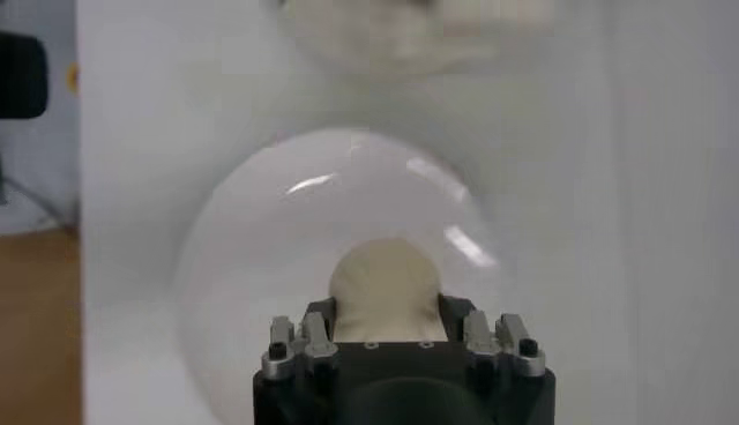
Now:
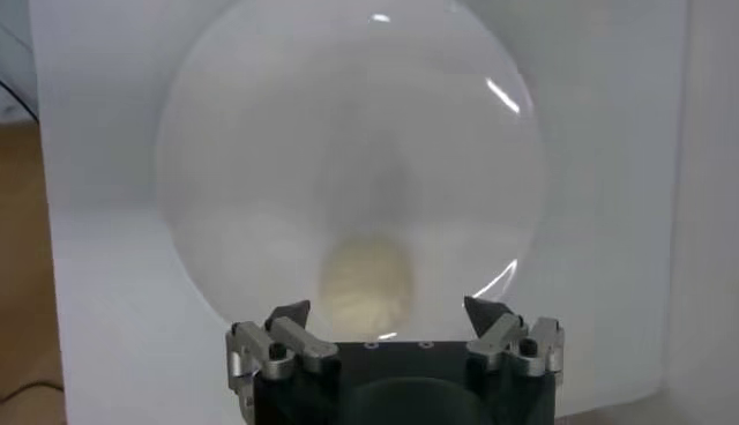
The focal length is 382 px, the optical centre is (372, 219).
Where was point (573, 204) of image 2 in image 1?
[532, 300]
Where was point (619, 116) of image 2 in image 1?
[564, 220]
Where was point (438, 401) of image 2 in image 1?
on the gripper
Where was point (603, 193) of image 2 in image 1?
[558, 288]
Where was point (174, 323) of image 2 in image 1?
out of view
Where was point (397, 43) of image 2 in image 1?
[365, 184]
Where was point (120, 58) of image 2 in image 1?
[145, 216]
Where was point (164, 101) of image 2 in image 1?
[178, 246]
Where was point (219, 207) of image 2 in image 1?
[222, 330]
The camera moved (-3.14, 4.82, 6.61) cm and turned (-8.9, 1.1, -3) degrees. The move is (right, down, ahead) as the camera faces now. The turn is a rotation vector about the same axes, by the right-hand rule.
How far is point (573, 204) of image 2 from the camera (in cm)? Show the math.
Match in image 1: (532, 300)
Lens distortion: small
Without the rotation = (532, 300) rotated by (8.9, -1.1, 3) degrees = (517, 247)
Parallax in x = 517 - 573 = -56 px
Pixels from centre = 517 - 372 = 145 px
Depth = (focal length × move right - pixels from centre × move ahead) / parallax = (382 × (-3.14) - 145 × 6.61) / (-56) = (-1199.48 - 958.45) / (-56) = -2157.93 / (-56) = 38.5 cm
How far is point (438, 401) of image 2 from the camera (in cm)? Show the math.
Match in image 1: it moves with the camera, so can't triangulate
Depth ≈ 12.9 cm
